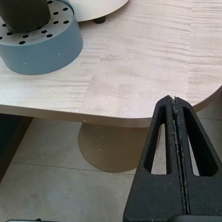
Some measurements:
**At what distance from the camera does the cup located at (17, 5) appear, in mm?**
305

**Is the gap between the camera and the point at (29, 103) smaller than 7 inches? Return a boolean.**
false

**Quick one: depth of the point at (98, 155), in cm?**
108.0

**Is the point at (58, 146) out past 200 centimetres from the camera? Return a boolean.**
false

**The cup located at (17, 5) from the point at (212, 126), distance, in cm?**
96.9

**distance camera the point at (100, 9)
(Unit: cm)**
38.9

